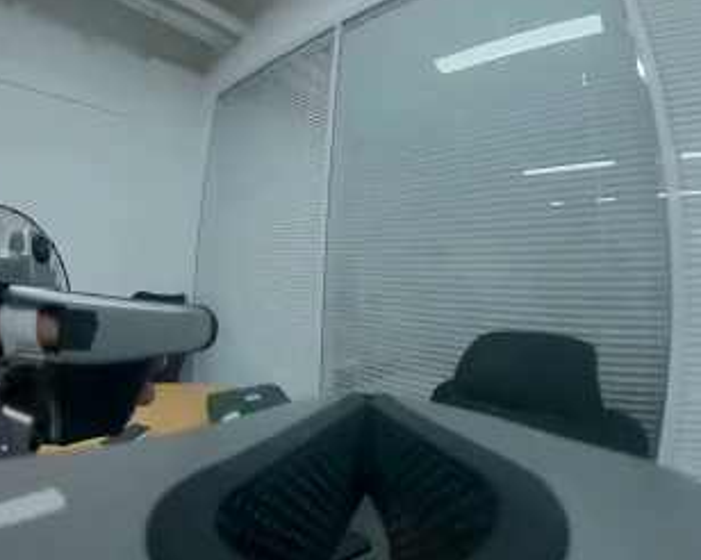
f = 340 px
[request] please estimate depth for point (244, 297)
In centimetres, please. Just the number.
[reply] 160
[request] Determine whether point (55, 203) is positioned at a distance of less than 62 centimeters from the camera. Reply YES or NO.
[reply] NO
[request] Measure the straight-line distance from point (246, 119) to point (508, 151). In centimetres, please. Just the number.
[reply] 139
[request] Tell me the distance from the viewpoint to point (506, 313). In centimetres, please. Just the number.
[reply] 86
